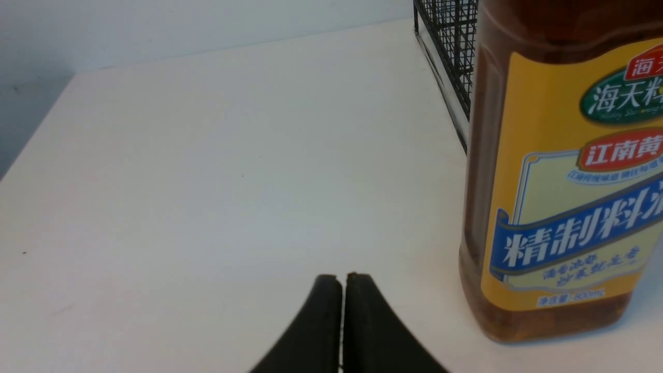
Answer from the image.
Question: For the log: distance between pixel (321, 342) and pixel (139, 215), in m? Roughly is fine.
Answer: Around 0.31 metres

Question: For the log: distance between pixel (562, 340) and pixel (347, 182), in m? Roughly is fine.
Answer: Around 0.18 metres

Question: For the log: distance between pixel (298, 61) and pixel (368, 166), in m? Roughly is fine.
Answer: Around 0.20 metres

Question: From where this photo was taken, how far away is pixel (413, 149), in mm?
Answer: Around 373 millimetres

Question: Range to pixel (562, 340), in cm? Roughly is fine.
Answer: Around 24 centimetres

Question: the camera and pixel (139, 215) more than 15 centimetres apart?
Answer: Yes

